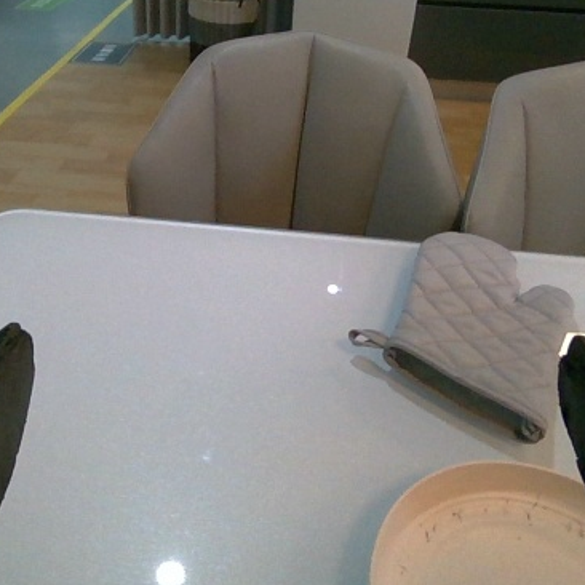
Query: How much further along its pointing direction must the tool tip go to reach the level of the cream plate at (491, 534)? Use a full sentence.
Result: Projected onto the approach axis, the distance from the fingertips to the cream plate at (491, 534) comes to 0.186 meters.
Query: To aim at the cream plate at (491, 534), where should the TCP go, across and up or down? Use a full sentence.
Result: The end effector points straight at the cream plate at (491, 534) after shifting 0.166 meters right and 0.333 meters down.
